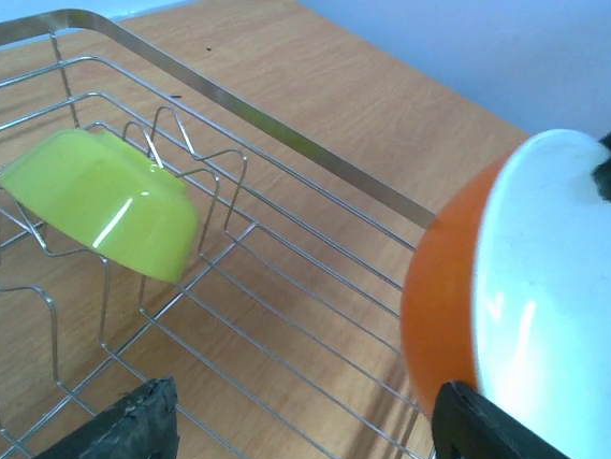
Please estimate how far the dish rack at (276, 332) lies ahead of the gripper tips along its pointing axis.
Approximately 18.5 centimetres
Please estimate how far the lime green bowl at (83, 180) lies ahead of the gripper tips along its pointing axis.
Approximately 13.2 centimetres
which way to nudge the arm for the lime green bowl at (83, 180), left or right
Left
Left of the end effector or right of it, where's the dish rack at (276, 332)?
Left
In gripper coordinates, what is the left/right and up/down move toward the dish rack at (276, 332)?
Left 2.3 centimetres; down 11.6 centimetres
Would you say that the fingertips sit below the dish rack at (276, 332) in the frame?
Yes
